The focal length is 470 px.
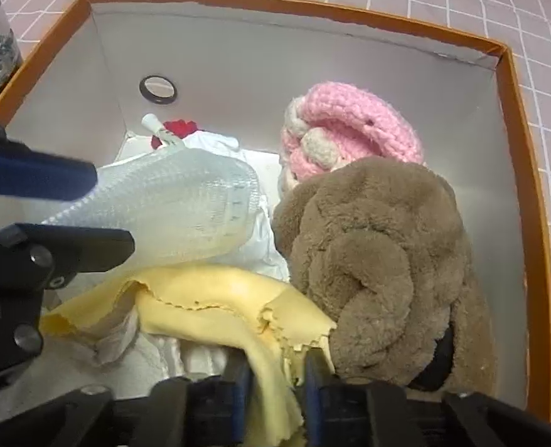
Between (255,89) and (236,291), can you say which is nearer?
(236,291)

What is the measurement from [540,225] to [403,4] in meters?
0.32

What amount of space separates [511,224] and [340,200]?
6.5cm

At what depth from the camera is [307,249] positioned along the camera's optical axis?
174 mm

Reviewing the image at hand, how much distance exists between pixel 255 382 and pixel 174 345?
0.04m

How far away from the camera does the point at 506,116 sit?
177 mm

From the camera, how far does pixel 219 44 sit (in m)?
0.22

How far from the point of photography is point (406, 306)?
14.7 cm

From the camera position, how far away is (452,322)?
0.16m

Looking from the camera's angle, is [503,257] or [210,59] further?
[210,59]

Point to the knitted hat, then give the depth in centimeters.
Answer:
(349, 131), 20.7 centimeters

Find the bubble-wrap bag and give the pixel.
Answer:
(186, 212)

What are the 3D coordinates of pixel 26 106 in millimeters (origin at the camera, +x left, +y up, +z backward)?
(107, 52, -179)

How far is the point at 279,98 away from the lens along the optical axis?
242mm

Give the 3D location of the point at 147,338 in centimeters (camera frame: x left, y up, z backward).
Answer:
(4.8, -4.3, -16.8)

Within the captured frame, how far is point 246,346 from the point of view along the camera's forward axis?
14.2 cm

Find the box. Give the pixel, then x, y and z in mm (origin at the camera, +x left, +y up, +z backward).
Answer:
[531,212], at (-89, 5, -146)

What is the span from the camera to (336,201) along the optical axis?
0.17 m

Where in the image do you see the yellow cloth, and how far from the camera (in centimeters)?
[223, 304], 15.9 centimeters

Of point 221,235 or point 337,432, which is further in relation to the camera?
point 221,235

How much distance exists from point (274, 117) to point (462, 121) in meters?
0.10

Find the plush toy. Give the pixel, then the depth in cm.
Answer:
[381,275], 14.8 cm
